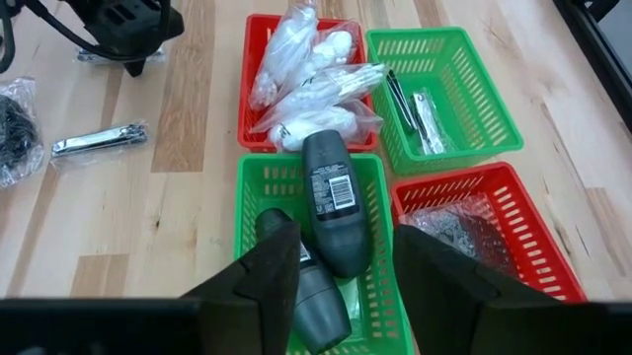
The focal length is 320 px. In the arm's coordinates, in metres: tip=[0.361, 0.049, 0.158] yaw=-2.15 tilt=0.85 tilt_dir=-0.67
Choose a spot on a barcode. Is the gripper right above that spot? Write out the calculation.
Barcode: at (343, 197)
Where the gripper would land: (310, 291)
Gap right in the image: about 0.020 m
Gap up in the image: about 0.061 m
Image right, in the arm's axes = (cos(yaw), sin(yaw)) = (cos(-2.15), sin(-2.15)) = (-0.547, -0.837)
Image up, in the arm's axes = (-sin(yaw), cos(yaw)) = (0.837, -0.547)
Move = gap right * image right + gap up * image up = 0.020 * (-0.547, -0.837) + 0.061 * (0.837, -0.547) = (0.040, -0.050) m
Goal = tip + move = (0.361, 0.049) + (0.040, -0.050) = (0.401, -0.001) m
Length of the move = sqrt(0.040^2 + (-0.050)^2) = 0.064 m
Lined up (within 0.02 m)? 0.064 >= 0.02, so no
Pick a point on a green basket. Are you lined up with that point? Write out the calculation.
Green basket: at (271, 172)
Where the gripper would land: (310, 291)
Gap right in the image: about -0.034 m
Gap up in the image: about 0.092 m
Image right, in the arm's axes = (cos(yaw), sin(yaw)) = (cos(-2.15), sin(-2.15)) = (-0.547, -0.837)
Image up, in the arm's axes = (-sin(yaw), cos(yaw)) = (0.837, -0.547)
Move = gap right * image right + gap up * image up = -0.034 * (-0.547, -0.837) + 0.092 * (0.837, -0.547) = (0.096, -0.022) m
Goal = tip + move = (0.361, 0.049) + (0.096, -0.022) = (0.457, 0.027) m
Length of the move = sqrt(0.096^2 + (-0.022)^2) = 0.098 m
Lined up (within 0.02 m)? 0.098 >= 0.02, so no
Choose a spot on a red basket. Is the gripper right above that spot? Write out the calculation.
Red basket: at (262, 23)
Where the gripper would land: (310, 291)
Gap right in the image: about -0.054 m
Gap up in the image: about 0.252 m
Image right, in the arm's axes = (cos(yaw), sin(yaw)) = (cos(-2.15), sin(-2.15)) = (-0.547, -0.837)
Image up, in the arm's axes = (-sin(yaw), cos(yaw)) = (0.837, -0.547)
Move = gap right * image right + gap up * image up = -0.054 * (-0.547, -0.837) + 0.252 * (0.837, -0.547) = (0.240, -0.093) m
Goal = tip + move = (0.361, 0.049) + (0.240, -0.093) = (0.601, -0.044) m
Length of the move = sqrt(0.240^2 + (-0.093)^2) = 0.257 m
Lined up (within 0.02 m)? 0.257 >= 0.02, so no
